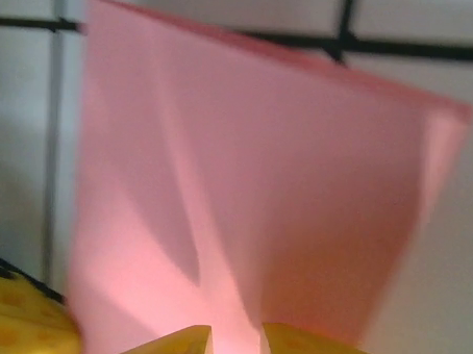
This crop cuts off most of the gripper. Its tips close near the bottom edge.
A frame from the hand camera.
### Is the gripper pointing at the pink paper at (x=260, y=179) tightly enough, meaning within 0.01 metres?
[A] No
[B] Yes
[A]

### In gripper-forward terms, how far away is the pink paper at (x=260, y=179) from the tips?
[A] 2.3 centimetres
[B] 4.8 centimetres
[A]

